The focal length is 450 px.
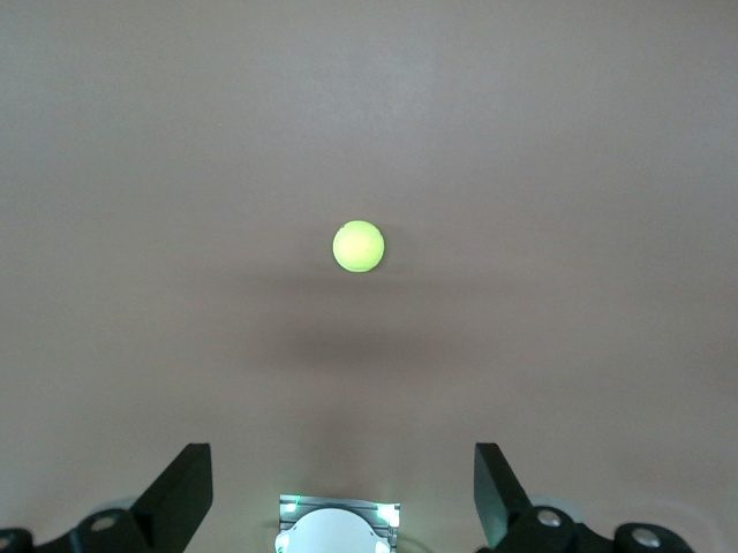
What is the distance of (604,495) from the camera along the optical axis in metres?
0.692

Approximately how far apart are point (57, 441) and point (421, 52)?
77.7 cm

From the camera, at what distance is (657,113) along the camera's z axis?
0.547 m

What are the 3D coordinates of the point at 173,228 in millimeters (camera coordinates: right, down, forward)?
(-268, -71, 599)

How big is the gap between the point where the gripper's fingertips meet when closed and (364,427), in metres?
0.531

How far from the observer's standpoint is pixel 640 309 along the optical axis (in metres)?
0.612

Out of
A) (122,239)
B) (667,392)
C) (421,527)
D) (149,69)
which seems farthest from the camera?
(421,527)

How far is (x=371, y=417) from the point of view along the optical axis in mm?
666

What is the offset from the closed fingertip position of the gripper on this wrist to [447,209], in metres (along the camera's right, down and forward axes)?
(0.109, -0.157, 0.419)

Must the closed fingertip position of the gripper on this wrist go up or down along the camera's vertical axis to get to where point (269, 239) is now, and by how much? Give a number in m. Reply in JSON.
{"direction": "up", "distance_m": 0.119}

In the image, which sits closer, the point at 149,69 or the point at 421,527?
the point at 149,69

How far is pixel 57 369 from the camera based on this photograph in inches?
25.88

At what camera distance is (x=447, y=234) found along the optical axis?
1.944 feet

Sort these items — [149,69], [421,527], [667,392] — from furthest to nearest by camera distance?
[421,527] → [667,392] → [149,69]

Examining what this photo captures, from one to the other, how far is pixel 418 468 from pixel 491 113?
521 millimetres

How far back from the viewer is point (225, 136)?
567 millimetres

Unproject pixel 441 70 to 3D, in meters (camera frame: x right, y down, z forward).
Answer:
(0.083, -0.256, 0.540)

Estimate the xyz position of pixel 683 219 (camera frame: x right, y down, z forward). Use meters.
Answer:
(0.406, -0.081, 0.579)

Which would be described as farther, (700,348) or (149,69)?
(700,348)

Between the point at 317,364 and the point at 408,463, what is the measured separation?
0.700ft

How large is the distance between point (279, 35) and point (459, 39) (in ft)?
0.708

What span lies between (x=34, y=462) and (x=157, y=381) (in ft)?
0.851

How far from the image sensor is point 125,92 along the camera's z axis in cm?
55.5

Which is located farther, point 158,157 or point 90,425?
point 90,425

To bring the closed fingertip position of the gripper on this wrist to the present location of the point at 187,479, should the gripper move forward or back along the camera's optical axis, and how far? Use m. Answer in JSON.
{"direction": "back", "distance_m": 0.034}

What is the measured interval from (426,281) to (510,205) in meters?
0.148

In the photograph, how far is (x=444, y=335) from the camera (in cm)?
63.0
